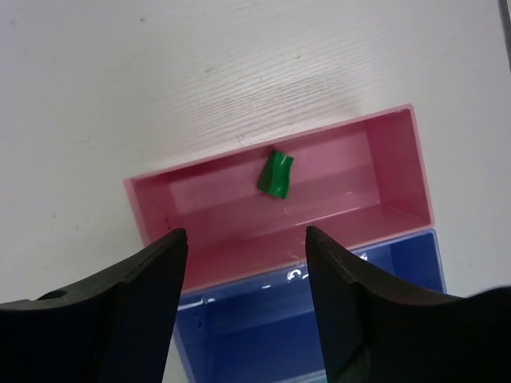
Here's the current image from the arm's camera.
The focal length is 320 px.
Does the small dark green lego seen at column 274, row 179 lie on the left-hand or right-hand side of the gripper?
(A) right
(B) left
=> A
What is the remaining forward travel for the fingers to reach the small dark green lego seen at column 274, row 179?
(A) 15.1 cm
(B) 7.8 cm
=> B
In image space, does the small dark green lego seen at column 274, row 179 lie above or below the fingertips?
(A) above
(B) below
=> A
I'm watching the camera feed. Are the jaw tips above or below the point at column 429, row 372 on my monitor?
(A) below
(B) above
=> B
